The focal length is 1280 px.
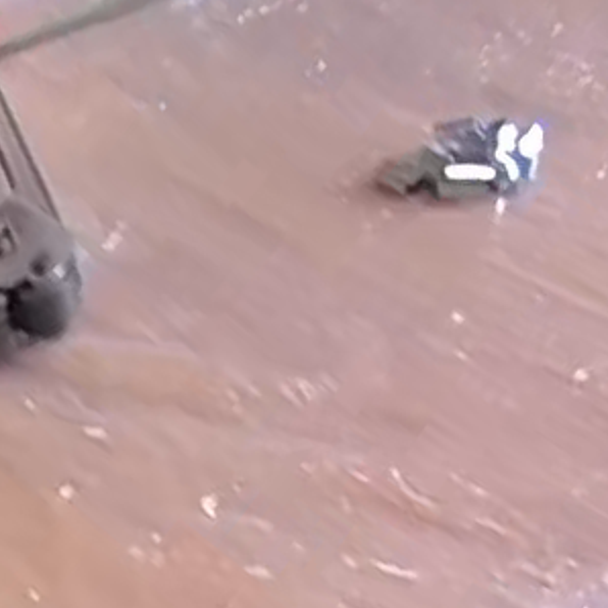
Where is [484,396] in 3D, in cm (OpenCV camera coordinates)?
(8.6, 4.4, 60.9)

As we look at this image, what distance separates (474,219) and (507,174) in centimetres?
5.6

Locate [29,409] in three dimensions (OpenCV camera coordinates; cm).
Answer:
(-13.1, 5.0, 62.2)

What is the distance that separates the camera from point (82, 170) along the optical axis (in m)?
0.825

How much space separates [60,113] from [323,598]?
0.475 m

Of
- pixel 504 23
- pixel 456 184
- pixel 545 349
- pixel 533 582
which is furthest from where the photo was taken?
pixel 504 23

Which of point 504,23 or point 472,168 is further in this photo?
point 504,23

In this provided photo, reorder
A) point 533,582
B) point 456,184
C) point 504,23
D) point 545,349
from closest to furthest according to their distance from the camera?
point 533,582
point 545,349
point 456,184
point 504,23

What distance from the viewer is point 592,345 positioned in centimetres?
63.4

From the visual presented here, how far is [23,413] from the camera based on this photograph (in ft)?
2.035

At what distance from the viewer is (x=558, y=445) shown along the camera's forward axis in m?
0.571

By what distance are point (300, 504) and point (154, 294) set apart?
7.86 inches

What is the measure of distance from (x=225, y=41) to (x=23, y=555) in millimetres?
597

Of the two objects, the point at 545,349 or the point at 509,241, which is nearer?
the point at 545,349

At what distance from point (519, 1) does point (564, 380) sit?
498mm

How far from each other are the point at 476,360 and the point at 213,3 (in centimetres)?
54.2

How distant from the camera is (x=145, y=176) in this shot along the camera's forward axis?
820mm

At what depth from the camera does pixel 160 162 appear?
835 mm

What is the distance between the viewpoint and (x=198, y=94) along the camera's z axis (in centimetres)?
94.8

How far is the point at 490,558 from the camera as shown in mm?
516

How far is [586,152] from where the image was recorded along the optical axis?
813mm

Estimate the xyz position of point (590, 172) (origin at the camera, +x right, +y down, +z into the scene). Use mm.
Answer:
(180, -83, 796)
